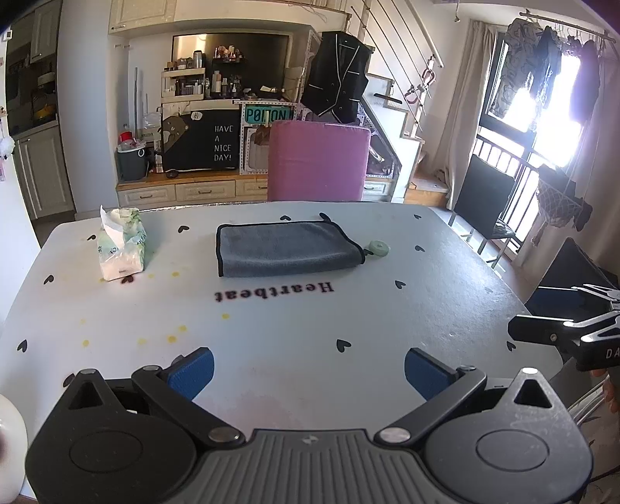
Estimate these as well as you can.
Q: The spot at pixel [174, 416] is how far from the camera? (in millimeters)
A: 67 mm
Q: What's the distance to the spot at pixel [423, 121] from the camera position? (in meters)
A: 2.548 m
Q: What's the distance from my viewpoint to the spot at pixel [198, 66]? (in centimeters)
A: 153.8 cm
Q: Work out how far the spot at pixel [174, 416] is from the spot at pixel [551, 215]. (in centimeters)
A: 210.3 cm
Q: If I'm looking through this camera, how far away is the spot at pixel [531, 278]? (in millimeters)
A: 2056 mm
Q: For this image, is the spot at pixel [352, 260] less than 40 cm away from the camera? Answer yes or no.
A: no
